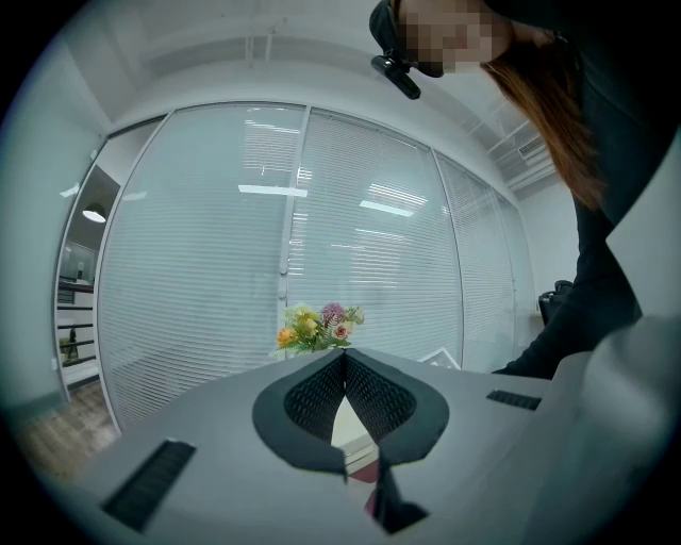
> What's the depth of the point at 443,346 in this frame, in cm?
Around 81.2 centimeters.
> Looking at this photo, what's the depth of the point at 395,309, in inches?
29.8 inches from the camera.
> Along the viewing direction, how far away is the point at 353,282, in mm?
Around 720 millimeters.
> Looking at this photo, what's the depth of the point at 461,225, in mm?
Roughly 1009 millimeters.
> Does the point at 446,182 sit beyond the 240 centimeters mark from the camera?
No
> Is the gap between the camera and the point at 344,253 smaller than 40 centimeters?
No
